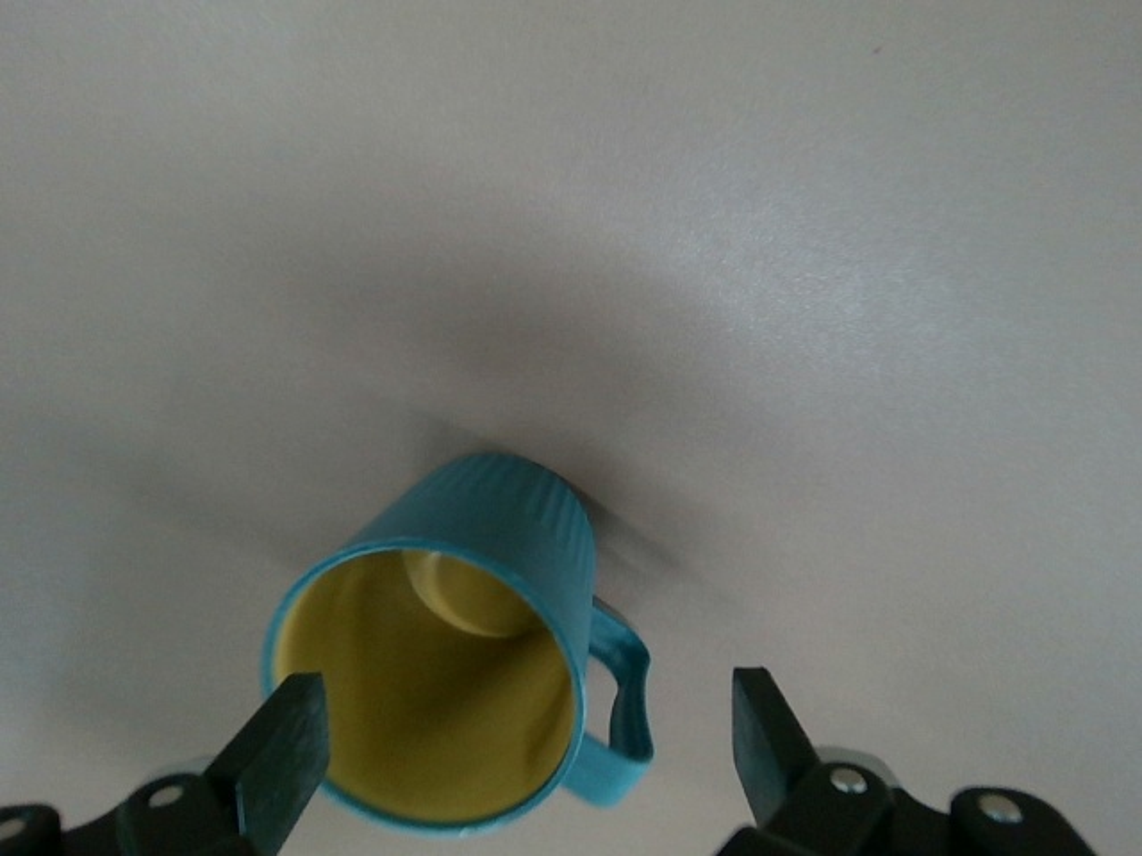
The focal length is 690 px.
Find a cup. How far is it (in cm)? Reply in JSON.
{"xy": [450, 628], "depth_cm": 25.7}
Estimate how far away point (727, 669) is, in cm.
26.0
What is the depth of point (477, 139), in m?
0.228
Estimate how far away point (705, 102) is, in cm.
21.9
